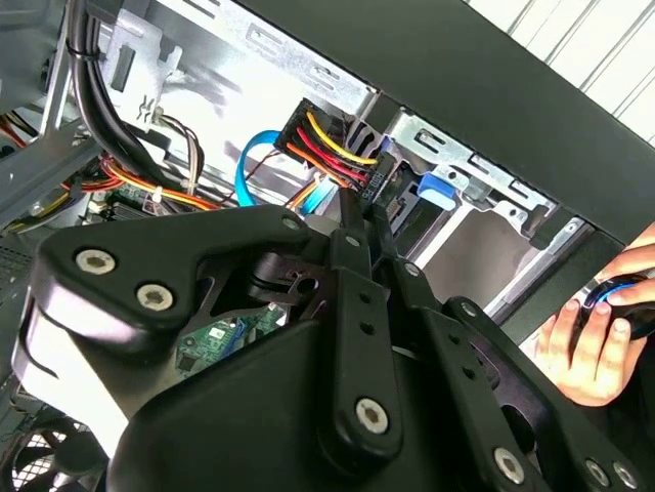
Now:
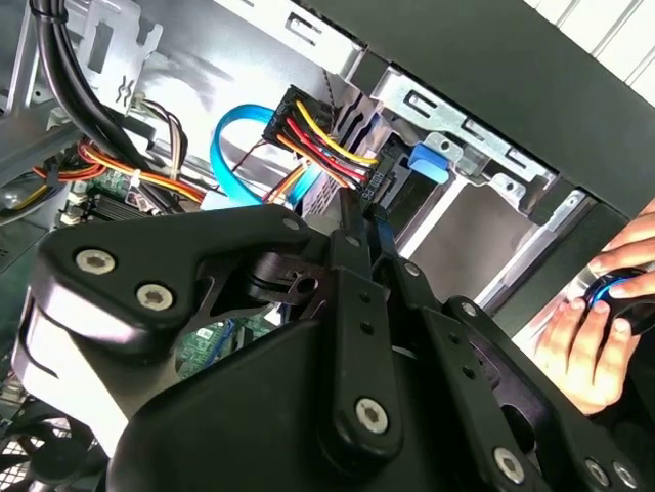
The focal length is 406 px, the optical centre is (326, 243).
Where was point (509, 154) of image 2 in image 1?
[512, 185]
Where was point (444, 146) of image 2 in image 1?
[451, 175]
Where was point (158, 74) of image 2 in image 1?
[174, 88]
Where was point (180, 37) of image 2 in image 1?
[197, 53]
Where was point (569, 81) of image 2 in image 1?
[570, 122]
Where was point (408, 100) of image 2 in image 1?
[419, 138]
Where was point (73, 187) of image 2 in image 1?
[92, 195]
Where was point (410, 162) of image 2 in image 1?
[419, 190]
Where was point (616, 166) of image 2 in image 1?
[613, 197]
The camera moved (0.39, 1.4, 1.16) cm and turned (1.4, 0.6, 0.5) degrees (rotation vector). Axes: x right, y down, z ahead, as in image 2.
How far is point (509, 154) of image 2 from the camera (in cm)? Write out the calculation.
Match in image 1: (512, 185)
Lens distortion: small
Without the rotation = (512, 185) rotated by (-1.4, -0.6, -0.5) degrees = (506, 194)
Shift in y = 194 − 154 = 40 px
Pixels from centre = 194 − 243 = -49 px
Depth = (focal length × move down − pixels from centre × move ahead) / shift = (406 × 1.4 − (-49) × 1.16) / 40 = (568.4 − (-56.84)) / 40 = 625.24 / 40 = 15.6 cm
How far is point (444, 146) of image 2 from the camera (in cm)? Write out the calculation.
Match in image 1: (451, 175)
Lens distortion: small
Without the rotation = (451, 175) rotated by (-1.4, -0.6, -0.5) degrees = (445, 184)
Shift in y = 184 − 146 = 38 px
Pixels from centre = 184 − 243 = -59 px
Depth = (focal length × move down − pixels from centre × move ahead) / shift = (406 × 1.4 − (-59) × 1.16) / 38 = (568.4 − (-68.44)) / 38 = 636.84 / 38 = 16.8 cm
